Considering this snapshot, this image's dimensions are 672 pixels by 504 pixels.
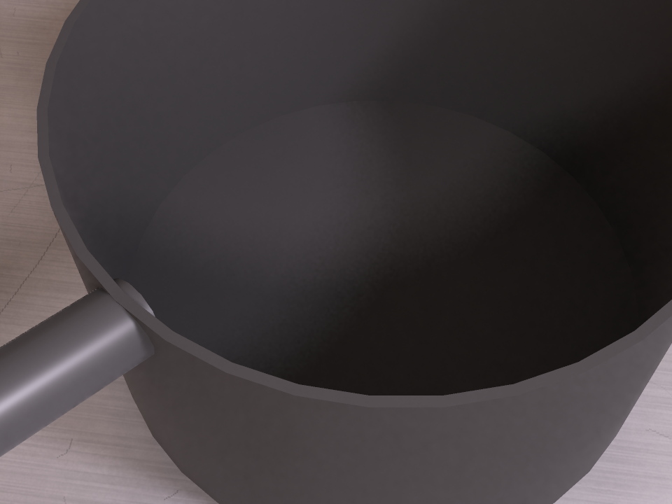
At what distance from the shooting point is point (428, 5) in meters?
0.402

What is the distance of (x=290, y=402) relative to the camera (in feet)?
0.830

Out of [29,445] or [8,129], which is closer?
[29,445]

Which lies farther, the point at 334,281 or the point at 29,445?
the point at 334,281

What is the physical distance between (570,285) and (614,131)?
0.058 metres

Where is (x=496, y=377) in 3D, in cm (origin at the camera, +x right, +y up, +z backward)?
(5.6, -4.4, -37.5)

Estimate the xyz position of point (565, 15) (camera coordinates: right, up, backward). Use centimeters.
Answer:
(8.1, 8.3, -37.6)

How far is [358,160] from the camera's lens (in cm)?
42.9

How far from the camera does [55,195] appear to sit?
0.281 m

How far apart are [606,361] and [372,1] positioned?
198 millimetres

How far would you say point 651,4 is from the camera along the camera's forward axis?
34.0 centimetres

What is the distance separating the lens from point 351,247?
0.405m

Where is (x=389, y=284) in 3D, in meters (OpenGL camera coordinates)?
(0.020, -0.012, -0.396)

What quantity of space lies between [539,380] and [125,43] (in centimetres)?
18.2

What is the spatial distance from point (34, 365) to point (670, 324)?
155mm

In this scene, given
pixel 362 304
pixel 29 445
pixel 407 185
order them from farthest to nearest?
pixel 407 185 > pixel 362 304 > pixel 29 445

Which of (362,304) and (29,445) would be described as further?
(362,304)

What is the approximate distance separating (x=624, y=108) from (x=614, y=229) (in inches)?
2.10

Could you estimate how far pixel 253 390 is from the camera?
0.837 ft

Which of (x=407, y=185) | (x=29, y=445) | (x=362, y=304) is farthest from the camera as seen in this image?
(x=407, y=185)

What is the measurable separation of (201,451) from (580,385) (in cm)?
11.7

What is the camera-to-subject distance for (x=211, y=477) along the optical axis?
33.3 cm

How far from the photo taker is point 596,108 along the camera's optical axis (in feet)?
1.281
